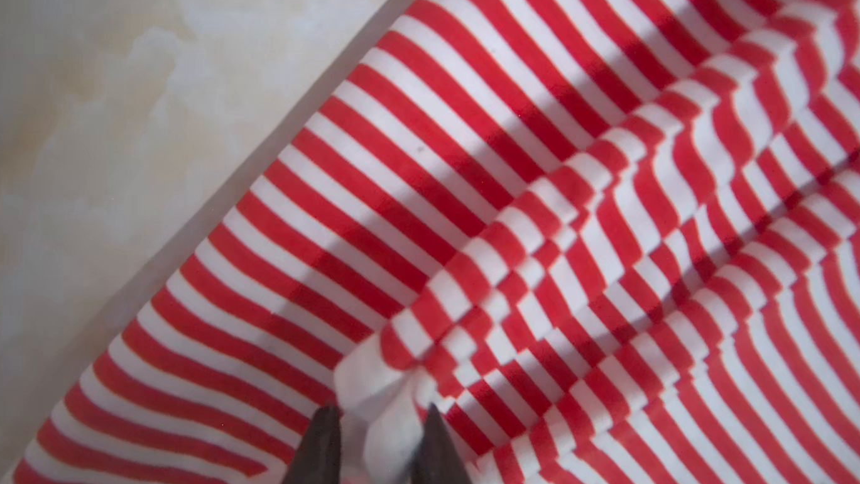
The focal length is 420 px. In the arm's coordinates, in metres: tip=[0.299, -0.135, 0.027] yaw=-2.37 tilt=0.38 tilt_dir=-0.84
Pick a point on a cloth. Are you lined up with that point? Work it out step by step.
Cloth: at (610, 221)
Going straight down, the gripper lands at: (366, 440)
Offset right in the picture ≈ 0.055 m
Offset up in the picture ≈ 0.046 m
Picture right, in the arm's axes = (cos(yaw), sin(yaw)) = (cos(-2.37), sin(-2.37)) = (-0.717, -0.697)
Picture up, in the arm's axes = (-sin(yaw), cos(yaw)) = (0.697, -0.717)
Move = offset right × picture right + offset up × picture up = 0.055 × (-0.717, -0.697) + 0.046 × (0.697, -0.717) = (-0.007, -0.071) m
Target = tip + move = (0.299, -0.135) + (-0.007, -0.071) = (0.292, -0.206) m
Distance to move = √((-0.007)² + (-0.071)²) = 0.071 m
Lined up (within 0.02 m)? 0.071 ≥ 0.02, so no
